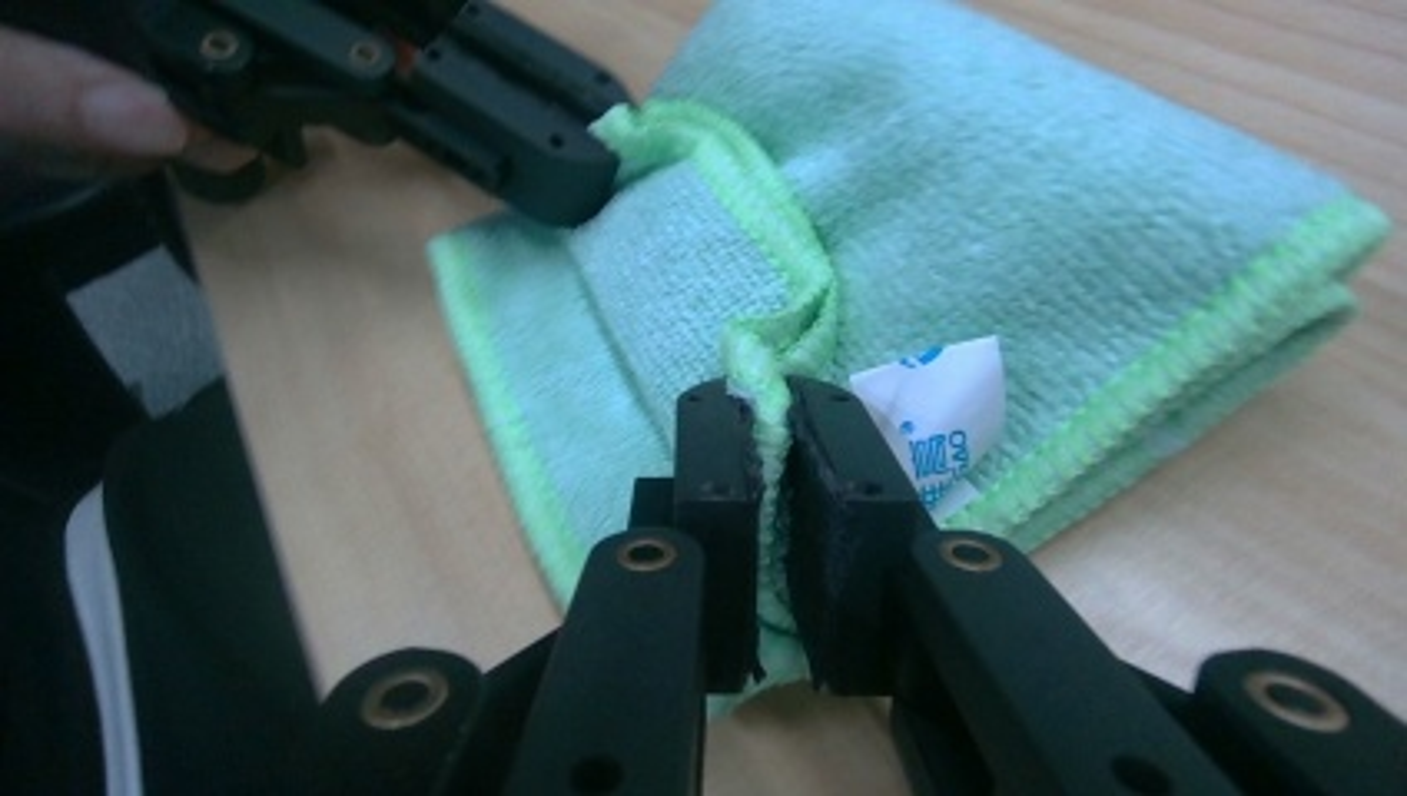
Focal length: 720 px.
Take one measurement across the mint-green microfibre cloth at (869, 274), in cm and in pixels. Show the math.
Actual size ≈ 14.7 cm
Edge pixels: (449, 322), (1382, 216)
Size in the image = √((1382 - 449)² + (322 - 216)²) = 939 px
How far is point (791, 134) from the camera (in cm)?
10.8
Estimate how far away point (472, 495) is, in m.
0.137
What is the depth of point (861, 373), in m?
0.092
